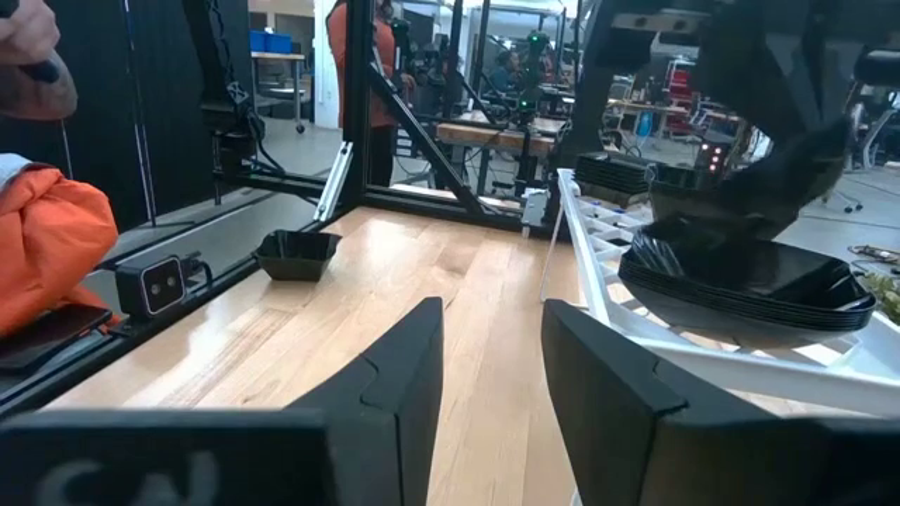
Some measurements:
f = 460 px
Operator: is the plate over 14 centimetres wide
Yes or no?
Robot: No
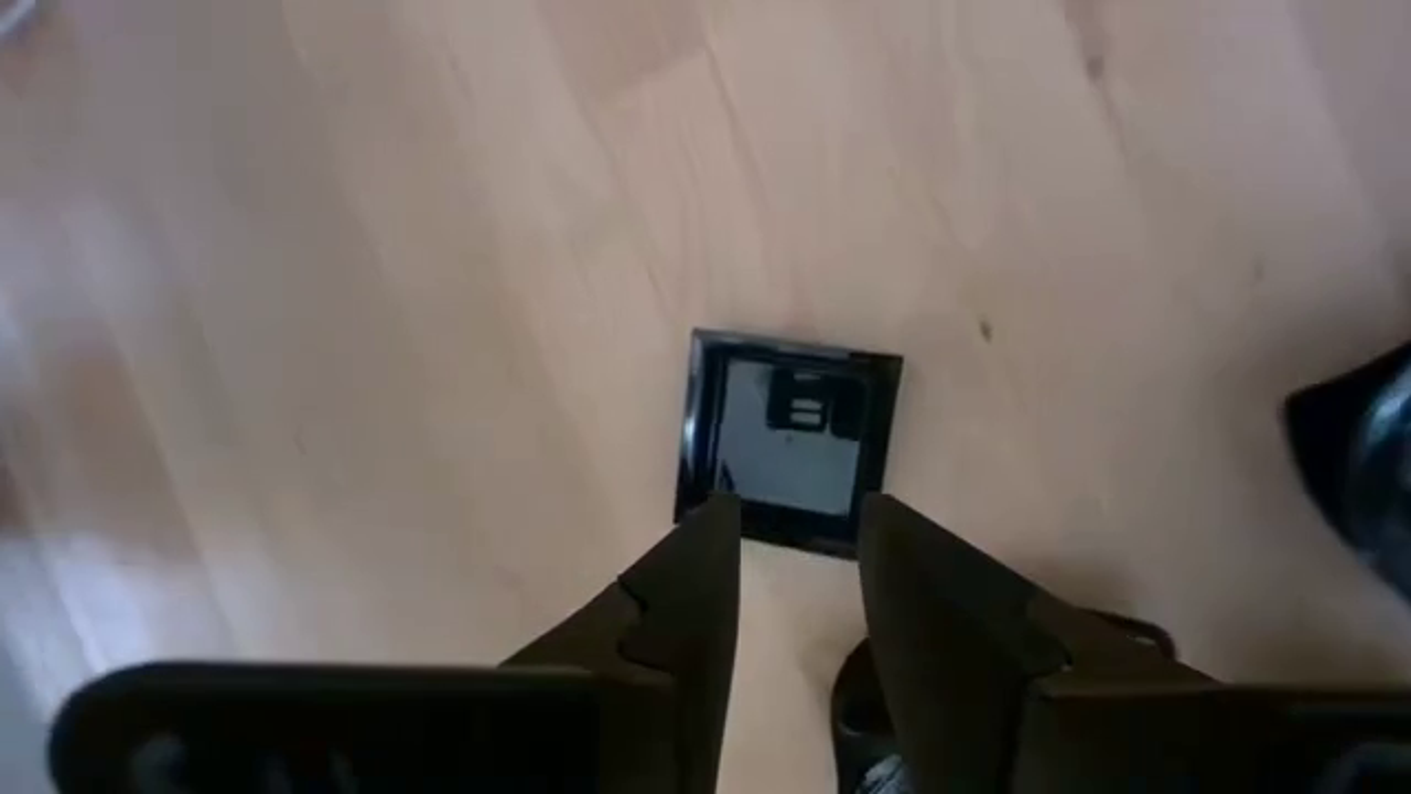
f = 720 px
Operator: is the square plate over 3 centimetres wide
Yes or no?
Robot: Yes
